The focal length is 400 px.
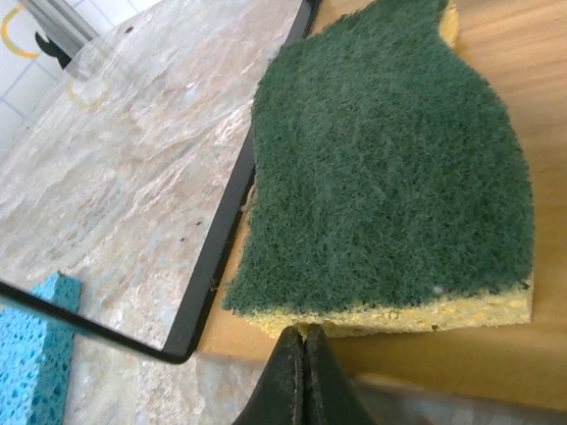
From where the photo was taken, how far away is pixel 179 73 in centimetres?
30.1

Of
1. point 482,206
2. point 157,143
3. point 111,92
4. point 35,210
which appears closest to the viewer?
point 482,206

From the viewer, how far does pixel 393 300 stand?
7.3 cm

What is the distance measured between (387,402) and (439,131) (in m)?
0.07

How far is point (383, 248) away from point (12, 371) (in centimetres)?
17.0

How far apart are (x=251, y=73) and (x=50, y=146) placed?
245mm

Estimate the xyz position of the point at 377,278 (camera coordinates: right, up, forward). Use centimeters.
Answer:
(1.8, -1.3, 7.6)

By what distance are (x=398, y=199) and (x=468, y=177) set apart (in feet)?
0.05

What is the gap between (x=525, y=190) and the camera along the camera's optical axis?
69mm

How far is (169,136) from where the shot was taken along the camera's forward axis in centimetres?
24.7

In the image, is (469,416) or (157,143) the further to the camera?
(157,143)

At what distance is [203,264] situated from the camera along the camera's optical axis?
0.453ft

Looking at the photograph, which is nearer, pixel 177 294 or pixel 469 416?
pixel 469 416

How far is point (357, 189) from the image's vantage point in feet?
0.29

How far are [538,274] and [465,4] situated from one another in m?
0.11

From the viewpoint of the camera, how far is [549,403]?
0.07 meters

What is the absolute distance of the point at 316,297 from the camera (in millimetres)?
82

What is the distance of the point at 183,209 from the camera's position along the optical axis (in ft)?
0.64

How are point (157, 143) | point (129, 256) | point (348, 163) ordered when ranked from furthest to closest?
point (157, 143), point (129, 256), point (348, 163)

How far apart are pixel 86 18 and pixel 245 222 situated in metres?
0.62

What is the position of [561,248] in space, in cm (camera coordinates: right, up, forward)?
(6.0, -0.8, 8.3)

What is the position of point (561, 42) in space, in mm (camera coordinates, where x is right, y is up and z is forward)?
(82, 50, 112)
